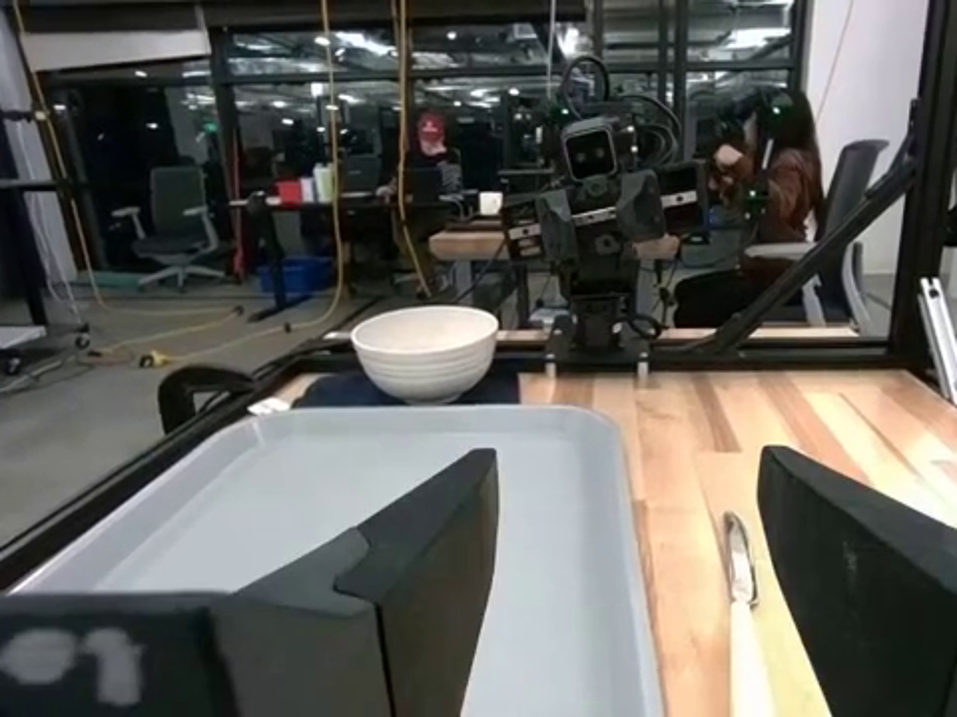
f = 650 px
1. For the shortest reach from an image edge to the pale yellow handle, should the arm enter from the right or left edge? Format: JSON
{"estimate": "right"}
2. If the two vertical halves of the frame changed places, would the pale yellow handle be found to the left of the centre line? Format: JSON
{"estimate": "yes"}
